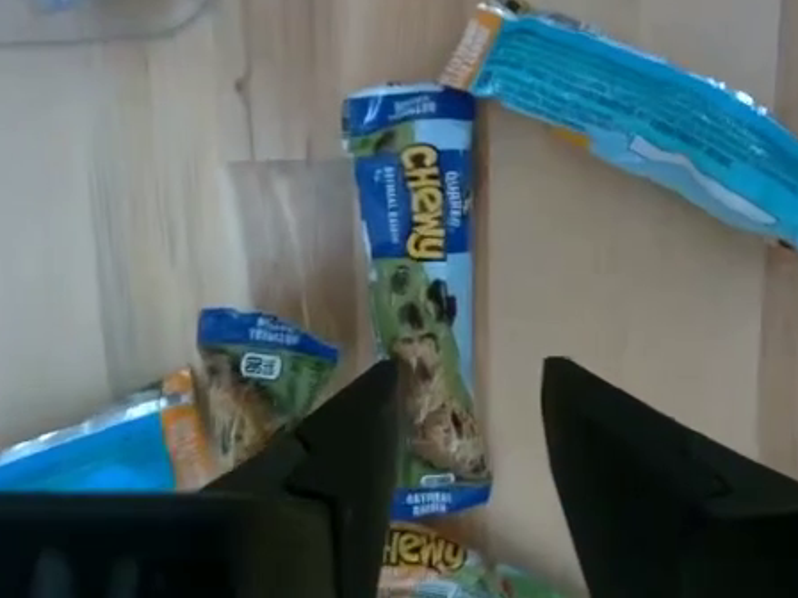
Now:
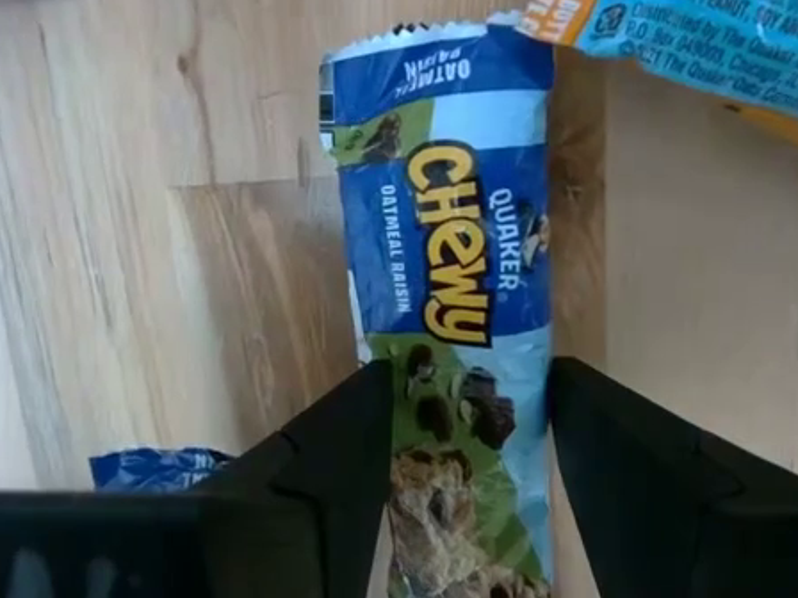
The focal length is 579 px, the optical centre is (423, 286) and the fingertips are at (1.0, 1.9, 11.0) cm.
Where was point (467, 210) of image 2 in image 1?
[434, 182]
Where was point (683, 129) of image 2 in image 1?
[528, 139]
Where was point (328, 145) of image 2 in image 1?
[347, 145]
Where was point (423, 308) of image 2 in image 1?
[406, 239]
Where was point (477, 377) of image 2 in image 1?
[436, 285]
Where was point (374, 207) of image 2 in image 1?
[378, 179]
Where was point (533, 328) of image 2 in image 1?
[466, 251]
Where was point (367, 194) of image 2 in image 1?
[373, 172]
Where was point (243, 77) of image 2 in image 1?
[276, 96]
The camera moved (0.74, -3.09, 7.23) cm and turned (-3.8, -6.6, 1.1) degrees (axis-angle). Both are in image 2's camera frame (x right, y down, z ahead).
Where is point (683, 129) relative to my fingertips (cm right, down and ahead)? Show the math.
In image 1: (528, 139)
Lens distortion: small
With the camera's turn undone = (528, 139) rotated by (3.8, 6.6, -1.1) degrees = (598, 90)
Disparity in x = 598 - 683 = -85 px
Pixels from centre = 598 - 423 = 175 px
Depth = (focal length * move right - pixels from centre * move ahead) / disparity = (579 * 0.74 - 175 * 7.23) / (-85) = (428.46 - 1265.25) / (-85) = -836.79 / (-85) = 9.8 cm
Right of the camera = (x - centre x) * depth / focal length = (683 - 423) * 9.8 / 579 = 4.4 cm
Down from the camera = (y - centre y) * depth / focal length = (129 - 286) * 9.8 / 579 = -2.7 cm
Offset = (right, down, depth) - fingertips = (4.4, -2.7, 9.8) - (1.0, 1.9, 11.0) = (3.4, -4.6, -1.2) cm
Between the fingers? no
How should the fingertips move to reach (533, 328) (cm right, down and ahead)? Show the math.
In image 1: (466, 251)
Lens distortion: small
With the camera's turn undone = (466, 251) rotated by (3.8, 6.6, -1.1) degrees = (533, 210)
Disparity in y = 210 - 328 = -118 px
Pixels from centre = 210 - 286 = -76 px
Depth = (focal length * move down - pixels from centre * move ahead) / disparity = (579 * (-3.09) - (-76) * 7.23) / (-118) = (-1789.11 - (-549.48)) / (-118) = -1239.63 / (-118) = 10.5 cm
Right of the camera = (x - centre x) * depth / focal length = (533 - 423) * 10.5 / 579 = 2.0 cm
Down from the camera = (y - centre y) * depth / focal length = (328 - 286) * 10.5 / 579 = 0.8 cm
Offset = (right, down, depth) - fingertips = (2.0, 0.8, 10.5) - (1.0, 1.9, 11.0) = (1.0, -1.1, -0.5) cm
Between the fingers? maybe
